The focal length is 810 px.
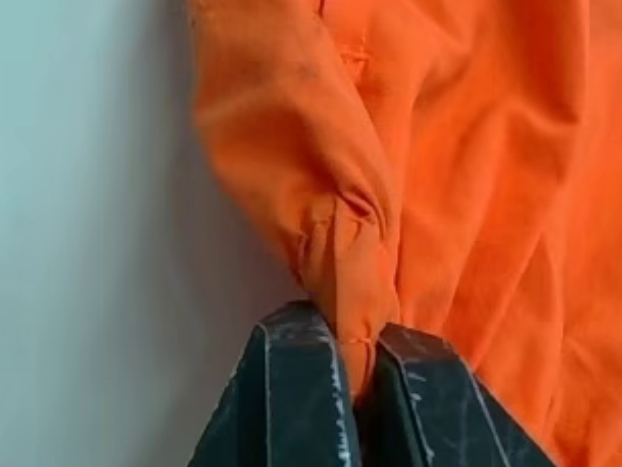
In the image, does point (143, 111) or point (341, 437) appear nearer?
point (341, 437)

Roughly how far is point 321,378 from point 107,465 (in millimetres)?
57

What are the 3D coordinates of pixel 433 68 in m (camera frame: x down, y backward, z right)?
(-0.024, -0.120, 0.018)

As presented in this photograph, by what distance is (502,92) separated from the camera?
126 millimetres

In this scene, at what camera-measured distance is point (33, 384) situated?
114mm

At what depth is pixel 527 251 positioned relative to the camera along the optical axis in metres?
0.118

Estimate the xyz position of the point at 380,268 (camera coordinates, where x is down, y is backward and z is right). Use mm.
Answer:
(4, -91, 8)

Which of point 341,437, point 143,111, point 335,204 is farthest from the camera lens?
point 143,111

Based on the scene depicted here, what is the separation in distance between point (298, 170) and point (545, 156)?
47 mm

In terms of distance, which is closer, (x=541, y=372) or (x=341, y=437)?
(x=341, y=437)

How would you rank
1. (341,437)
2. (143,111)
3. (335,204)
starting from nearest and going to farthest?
(341,437), (335,204), (143,111)

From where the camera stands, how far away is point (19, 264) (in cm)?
11.7

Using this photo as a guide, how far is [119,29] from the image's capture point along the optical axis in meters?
0.131

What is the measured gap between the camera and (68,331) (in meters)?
0.117

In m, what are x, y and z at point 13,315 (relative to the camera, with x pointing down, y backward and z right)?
(0.012, -0.115, -0.043)

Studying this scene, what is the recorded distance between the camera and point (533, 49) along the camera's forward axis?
5.06 inches

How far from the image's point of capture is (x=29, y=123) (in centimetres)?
12.2

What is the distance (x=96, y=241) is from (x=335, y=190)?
0.046 metres

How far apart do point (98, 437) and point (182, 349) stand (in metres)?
0.018

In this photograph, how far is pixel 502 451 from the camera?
0.067 meters

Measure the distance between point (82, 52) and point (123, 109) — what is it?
0.036ft

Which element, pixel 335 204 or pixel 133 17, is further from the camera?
pixel 133 17
